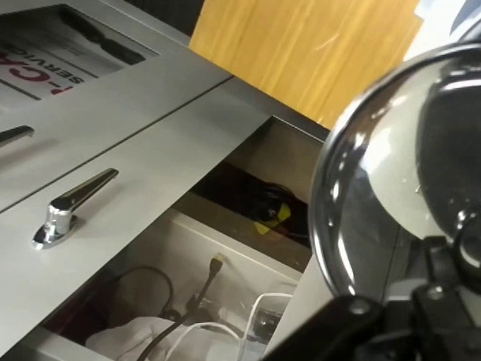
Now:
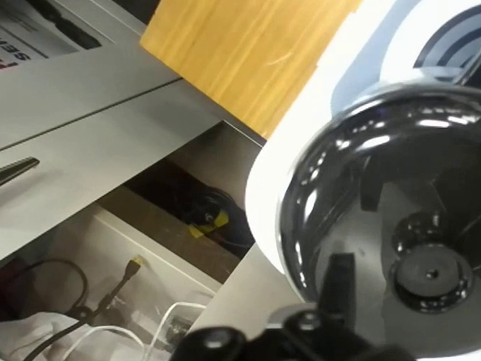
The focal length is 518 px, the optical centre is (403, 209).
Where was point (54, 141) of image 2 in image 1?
[126, 152]
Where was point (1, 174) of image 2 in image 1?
[88, 186]
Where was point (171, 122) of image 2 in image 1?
[225, 123]
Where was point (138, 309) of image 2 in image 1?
[224, 306]
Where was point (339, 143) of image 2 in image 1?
moved
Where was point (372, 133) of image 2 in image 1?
moved
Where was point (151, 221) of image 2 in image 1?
[220, 222]
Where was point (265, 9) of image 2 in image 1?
out of view
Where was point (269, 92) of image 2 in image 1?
[320, 77]
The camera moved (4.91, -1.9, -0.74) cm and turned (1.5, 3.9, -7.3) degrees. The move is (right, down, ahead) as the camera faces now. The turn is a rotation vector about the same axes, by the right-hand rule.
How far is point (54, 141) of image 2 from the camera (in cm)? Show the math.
In image 1: (126, 152)
Lens distortion: small
Corrected for the turn = (126, 152) rotated by (-1.5, -3.9, 7.3) degrees = (89, 125)
Shift in x = 89 − 54 = 35 px
Pixels from centre = 89 − 403 = -314 px
Depth = (focal length × move right − pixels from centre × move ahead) / shift = (518 × 4.91 − (-314) × (-0.74)) / 35 = (2543.38 − 232.36) / 35 = 2311.02 / 35 = 66.0 cm
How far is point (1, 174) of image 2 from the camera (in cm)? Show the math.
In image 1: (88, 186)
Lens distortion: small
Corrected for the turn = (88, 186) rotated by (-1.5, -3.9, 7.3) degrees = (43, 155)
Shift in x = 43 − 1 = 42 px
Pixels from centre = 43 − 403 = -360 px
Depth = (focal length × move right − pixels from centre × move ahead) / shift = (518 × 4.91 − (-360) × (-0.74)) / 42 = (2543.38 − 266.4) / 42 = 2276.98 / 42 = 54.2 cm
